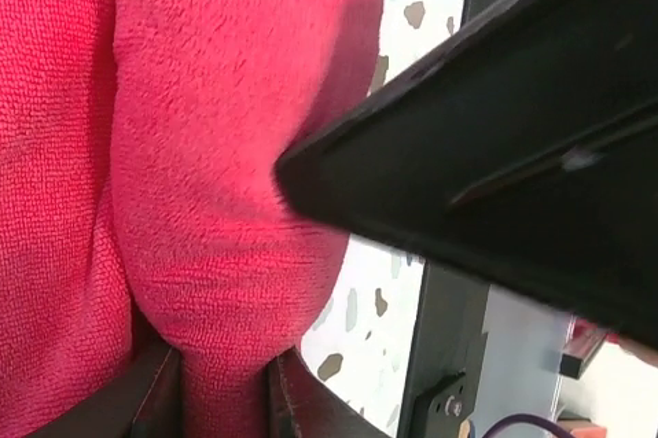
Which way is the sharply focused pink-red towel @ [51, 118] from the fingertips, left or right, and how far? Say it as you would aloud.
left by three centimetres

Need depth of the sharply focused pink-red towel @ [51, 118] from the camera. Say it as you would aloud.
eleven centimetres

